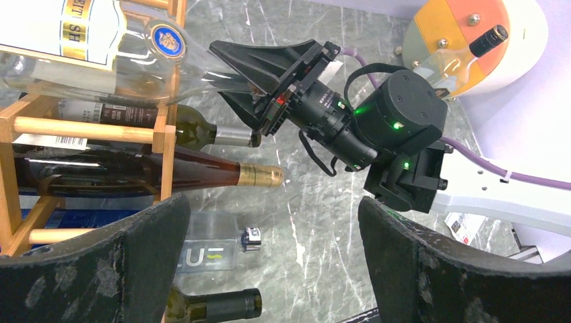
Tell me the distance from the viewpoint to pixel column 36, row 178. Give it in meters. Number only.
0.261
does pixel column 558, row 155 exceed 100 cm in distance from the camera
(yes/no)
No
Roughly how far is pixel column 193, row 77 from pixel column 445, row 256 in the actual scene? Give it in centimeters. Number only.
26.4
